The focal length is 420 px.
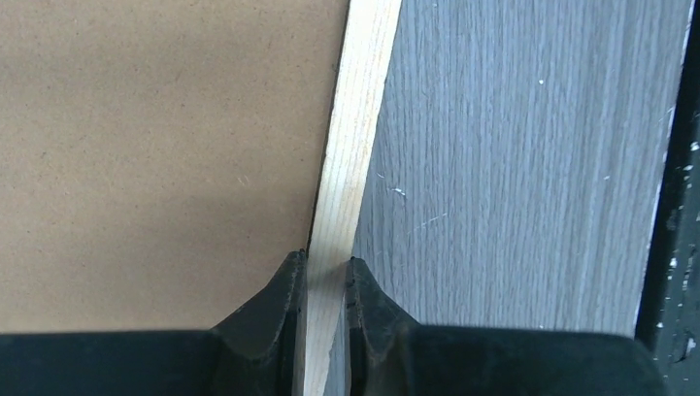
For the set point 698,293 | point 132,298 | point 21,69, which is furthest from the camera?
point 698,293

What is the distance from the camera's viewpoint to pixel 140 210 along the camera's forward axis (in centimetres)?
16.9

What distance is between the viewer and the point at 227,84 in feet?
0.53

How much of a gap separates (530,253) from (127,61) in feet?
0.62

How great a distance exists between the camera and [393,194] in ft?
0.60

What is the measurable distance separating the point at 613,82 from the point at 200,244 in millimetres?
185

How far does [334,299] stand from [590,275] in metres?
0.13

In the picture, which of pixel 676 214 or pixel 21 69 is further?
pixel 676 214

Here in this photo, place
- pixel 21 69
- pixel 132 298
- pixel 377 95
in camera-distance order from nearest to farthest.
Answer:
1. pixel 377 95
2. pixel 21 69
3. pixel 132 298

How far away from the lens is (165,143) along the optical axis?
16.4cm

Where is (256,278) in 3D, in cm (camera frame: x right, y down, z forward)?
(-4.1, 3.5, 18.1)

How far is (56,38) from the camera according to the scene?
15.1 cm

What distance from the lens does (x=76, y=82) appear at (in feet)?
0.51

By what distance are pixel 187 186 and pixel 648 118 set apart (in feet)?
0.64

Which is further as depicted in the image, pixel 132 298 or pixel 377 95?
pixel 132 298

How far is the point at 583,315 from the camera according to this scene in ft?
0.68

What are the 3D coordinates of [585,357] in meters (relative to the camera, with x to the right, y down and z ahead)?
(0.019, 0.013, 0.033)

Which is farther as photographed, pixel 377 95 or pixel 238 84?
pixel 238 84

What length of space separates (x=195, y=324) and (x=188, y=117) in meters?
0.09

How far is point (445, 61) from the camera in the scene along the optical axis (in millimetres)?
171

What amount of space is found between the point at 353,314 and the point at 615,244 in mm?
162

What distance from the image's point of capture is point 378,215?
0.19 m

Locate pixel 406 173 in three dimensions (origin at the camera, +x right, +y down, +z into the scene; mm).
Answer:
(24, -10, 182)
